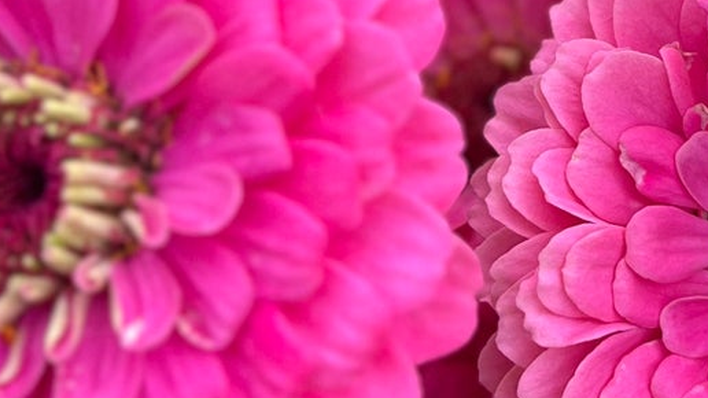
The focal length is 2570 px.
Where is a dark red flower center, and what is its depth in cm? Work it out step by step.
Location: (29, 191)
Edges: (8, 371), (45, 69)
Apparent size = √((45 − 8)² + (371 − 69)²) = 304 px
Actual size ≈ 3.4 cm
Depth = focal length × actual size / apparent size = 2570 × 3.4 / 304 = 28.7 cm
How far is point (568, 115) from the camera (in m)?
0.302
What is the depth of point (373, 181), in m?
0.280
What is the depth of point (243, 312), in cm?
27.8
